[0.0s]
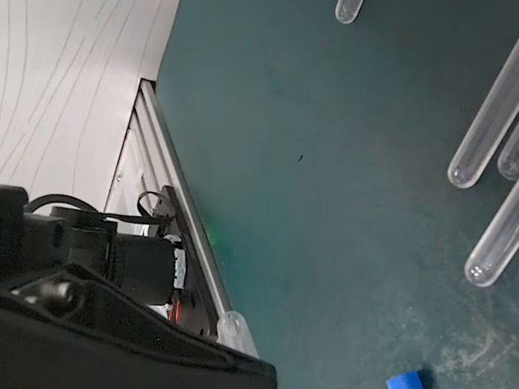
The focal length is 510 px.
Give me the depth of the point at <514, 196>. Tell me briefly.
I'd estimate 0.209 meters.
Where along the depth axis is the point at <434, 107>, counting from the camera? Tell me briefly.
0.260 meters.
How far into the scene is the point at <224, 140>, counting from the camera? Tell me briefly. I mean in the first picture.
0.466 meters or so.
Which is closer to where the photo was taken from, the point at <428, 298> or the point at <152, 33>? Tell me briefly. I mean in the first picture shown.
The nearer one is the point at <428, 298>.
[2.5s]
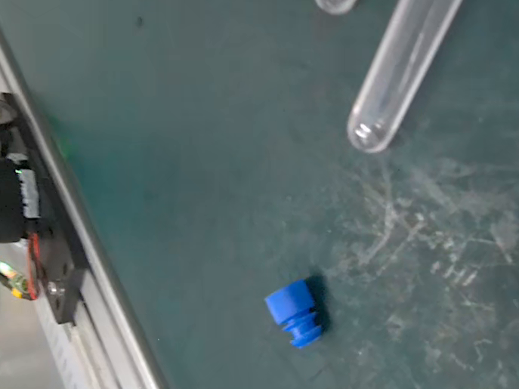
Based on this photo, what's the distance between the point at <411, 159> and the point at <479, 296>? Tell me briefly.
Around 0.042 meters, point to point.
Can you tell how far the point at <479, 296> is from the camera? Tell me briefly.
It's roughly 0.137 meters from the lens.
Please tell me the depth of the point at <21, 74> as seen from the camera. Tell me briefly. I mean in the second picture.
Approximately 0.442 meters.
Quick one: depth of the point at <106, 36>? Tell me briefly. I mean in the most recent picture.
0.310 meters or so.
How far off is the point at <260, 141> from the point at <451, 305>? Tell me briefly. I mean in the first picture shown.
Approximately 0.215 meters.
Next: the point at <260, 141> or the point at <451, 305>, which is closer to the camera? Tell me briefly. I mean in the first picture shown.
The point at <451, 305>, I think.
